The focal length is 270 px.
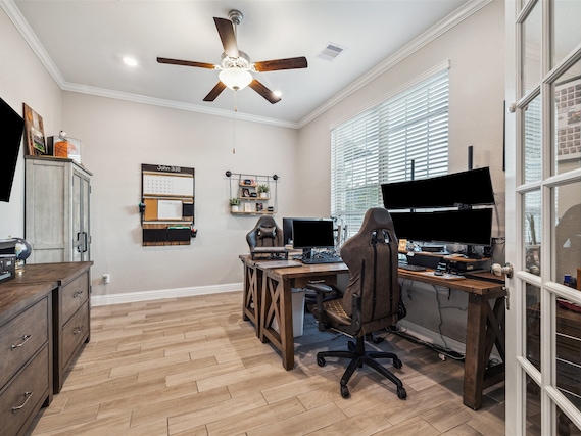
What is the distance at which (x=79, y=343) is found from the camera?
7.25ft

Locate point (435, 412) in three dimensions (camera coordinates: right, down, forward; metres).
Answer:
(0.91, 1.22, 1.73)

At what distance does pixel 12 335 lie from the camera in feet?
3.98

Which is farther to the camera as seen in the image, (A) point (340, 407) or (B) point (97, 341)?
(B) point (97, 341)

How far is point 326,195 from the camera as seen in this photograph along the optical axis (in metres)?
4.51

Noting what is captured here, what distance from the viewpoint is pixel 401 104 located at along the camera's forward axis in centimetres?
318

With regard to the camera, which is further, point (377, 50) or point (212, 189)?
point (212, 189)

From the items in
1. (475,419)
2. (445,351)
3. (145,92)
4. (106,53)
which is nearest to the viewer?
(475,419)

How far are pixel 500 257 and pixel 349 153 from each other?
2.35 meters

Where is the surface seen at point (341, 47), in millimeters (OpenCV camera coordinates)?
(551, -1871, 2958)

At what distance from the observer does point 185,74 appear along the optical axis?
3382 mm

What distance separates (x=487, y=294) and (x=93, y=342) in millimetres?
3374

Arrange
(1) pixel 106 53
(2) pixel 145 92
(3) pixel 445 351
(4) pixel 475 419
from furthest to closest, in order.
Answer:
(2) pixel 145 92 > (1) pixel 106 53 > (3) pixel 445 351 > (4) pixel 475 419

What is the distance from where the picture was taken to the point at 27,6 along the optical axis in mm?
2253

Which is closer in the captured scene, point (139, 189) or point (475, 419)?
point (475, 419)

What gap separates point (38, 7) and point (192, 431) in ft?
11.8

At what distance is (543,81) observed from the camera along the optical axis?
992 millimetres

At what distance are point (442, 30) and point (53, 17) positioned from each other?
3709mm

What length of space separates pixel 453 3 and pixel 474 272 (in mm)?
2326

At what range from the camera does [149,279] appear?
4.03 meters

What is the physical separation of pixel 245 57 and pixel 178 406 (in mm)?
2885

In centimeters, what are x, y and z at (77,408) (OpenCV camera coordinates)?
(-137, 122, 165)

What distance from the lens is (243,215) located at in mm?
4744
